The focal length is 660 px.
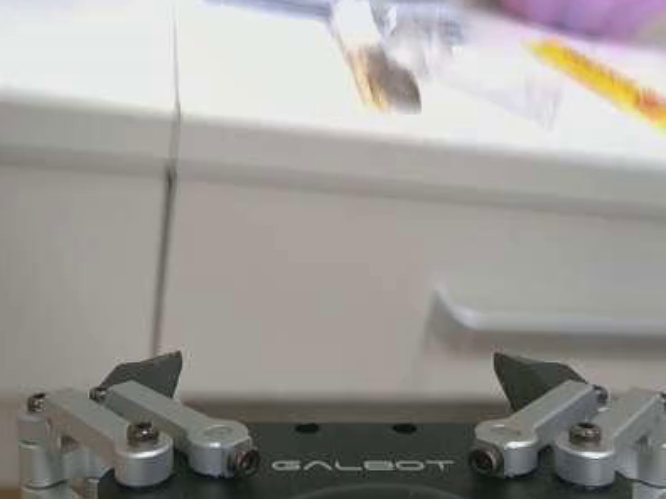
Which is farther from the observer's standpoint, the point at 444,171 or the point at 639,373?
the point at 639,373

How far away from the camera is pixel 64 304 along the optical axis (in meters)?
0.31

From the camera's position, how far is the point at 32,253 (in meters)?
0.30

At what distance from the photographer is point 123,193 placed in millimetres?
296

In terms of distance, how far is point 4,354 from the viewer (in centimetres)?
31.8

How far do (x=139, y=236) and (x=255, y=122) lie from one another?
0.08 metres

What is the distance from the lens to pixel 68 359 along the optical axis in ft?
1.06

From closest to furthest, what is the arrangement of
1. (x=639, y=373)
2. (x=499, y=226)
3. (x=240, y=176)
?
(x=240, y=176) → (x=499, y=226) → (x=639, y=373)

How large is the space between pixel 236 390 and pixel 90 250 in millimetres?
108

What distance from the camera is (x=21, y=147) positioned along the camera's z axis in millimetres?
275

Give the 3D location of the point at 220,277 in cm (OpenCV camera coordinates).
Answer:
(-5.5, 1.3, 32.2)

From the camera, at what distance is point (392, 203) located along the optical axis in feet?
1.06

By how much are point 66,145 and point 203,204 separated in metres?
0.07

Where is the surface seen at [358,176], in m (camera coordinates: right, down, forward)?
(0.012, -0.035, 0.311)

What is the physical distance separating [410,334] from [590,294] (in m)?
0.11

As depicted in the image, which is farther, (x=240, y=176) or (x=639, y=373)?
(x=639, y=373)

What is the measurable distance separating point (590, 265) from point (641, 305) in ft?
0.15

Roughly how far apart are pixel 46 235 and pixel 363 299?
0.512 feet

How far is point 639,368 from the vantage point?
15.90 inches

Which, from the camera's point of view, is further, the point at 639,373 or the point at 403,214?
the point at 639,373

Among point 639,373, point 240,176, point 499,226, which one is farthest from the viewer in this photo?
point 639,373

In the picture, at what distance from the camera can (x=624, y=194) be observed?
13.67 inches

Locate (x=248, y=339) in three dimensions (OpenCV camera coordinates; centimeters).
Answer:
(-4.3, 4.6, 34.0)
